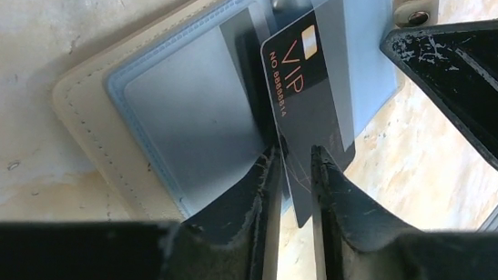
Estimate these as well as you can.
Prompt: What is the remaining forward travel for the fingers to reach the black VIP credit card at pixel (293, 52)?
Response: 24 mm.

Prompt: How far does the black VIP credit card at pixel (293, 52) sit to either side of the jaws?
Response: 1 mm to the left.

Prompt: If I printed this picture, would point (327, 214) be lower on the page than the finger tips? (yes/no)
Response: Yes.

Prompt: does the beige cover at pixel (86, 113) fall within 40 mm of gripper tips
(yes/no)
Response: No.

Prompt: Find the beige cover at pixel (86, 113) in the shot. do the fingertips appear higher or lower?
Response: Lower.

